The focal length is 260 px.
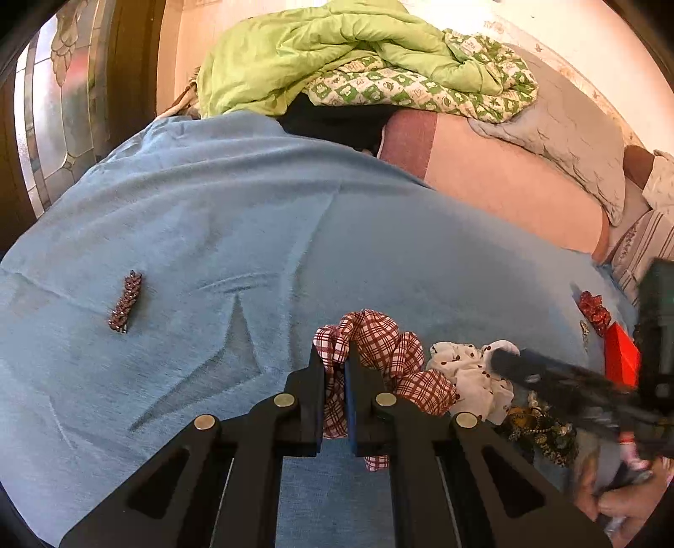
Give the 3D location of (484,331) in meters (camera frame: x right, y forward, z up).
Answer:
(0.153, 0.230, -0.052)

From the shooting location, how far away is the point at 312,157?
0.403 meters

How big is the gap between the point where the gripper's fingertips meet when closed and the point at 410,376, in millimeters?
42

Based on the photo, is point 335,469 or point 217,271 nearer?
point 335,469

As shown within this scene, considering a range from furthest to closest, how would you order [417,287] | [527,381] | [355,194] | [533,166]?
1. [533,166]
2. [355,194]
3. [417,287]
4. [527,381]

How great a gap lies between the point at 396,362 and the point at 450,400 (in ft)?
0.121

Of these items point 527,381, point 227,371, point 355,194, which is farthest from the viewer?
point 355,194

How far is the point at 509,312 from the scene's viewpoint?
261 millimetres

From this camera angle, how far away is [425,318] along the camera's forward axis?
0.227 metres

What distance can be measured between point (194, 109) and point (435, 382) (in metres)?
0.718

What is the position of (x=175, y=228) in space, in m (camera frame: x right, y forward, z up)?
(-0.166, 0.228, 0.055)

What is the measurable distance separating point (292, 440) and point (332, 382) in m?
0.043

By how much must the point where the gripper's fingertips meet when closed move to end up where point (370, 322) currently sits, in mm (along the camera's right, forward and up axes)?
(18, 2, 14)

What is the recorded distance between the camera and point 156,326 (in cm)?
15.8

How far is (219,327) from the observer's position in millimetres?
173

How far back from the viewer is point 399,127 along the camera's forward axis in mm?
490

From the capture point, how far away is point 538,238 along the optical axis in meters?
0.482

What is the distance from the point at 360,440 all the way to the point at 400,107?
61.2 centimetres

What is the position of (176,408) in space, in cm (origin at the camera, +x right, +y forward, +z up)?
(-9.8, 12.3, -7.8)

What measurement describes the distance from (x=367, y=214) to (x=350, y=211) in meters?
0.025

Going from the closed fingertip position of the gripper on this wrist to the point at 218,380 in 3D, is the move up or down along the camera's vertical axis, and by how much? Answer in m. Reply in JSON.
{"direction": "down", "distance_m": 0.029}

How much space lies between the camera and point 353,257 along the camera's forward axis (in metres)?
0.266

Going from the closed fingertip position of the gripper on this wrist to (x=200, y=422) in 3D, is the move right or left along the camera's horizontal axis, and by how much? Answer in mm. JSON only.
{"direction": "left", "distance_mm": 41}

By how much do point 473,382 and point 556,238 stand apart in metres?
0.671

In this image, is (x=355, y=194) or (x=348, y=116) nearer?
(x=355, y=194)

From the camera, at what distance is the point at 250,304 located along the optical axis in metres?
0.195

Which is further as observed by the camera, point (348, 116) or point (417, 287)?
point (348, 116)
